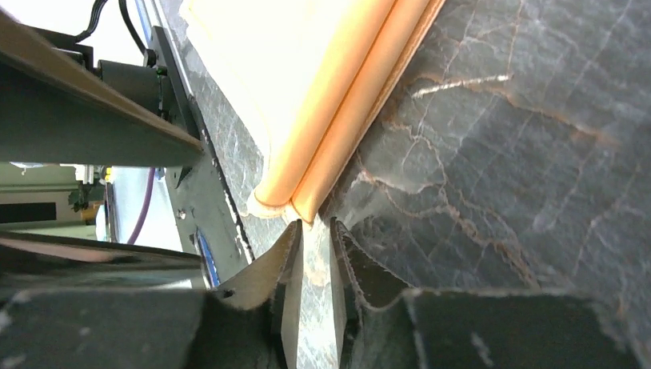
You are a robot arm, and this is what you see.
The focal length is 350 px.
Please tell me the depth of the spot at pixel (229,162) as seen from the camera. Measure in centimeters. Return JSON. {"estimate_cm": 25}
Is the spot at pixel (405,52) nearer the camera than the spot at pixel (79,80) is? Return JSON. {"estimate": false}
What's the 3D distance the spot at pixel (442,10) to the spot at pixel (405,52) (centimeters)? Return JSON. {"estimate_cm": 2}
